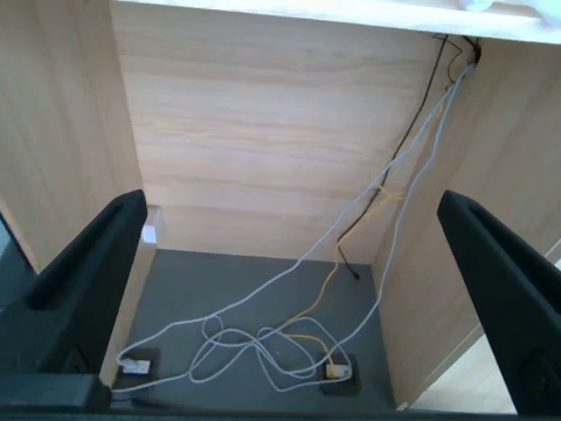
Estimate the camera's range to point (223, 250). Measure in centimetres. Somewhere near 128.7cm.
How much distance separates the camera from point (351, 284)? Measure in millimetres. I'd estimate 1262mm.
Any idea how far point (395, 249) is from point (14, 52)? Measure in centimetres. It comes to 96.1cm.
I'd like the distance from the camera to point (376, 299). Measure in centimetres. Roughly 122.6cm.
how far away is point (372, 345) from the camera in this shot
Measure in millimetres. Approximately 1146mm.
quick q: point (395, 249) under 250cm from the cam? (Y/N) Y
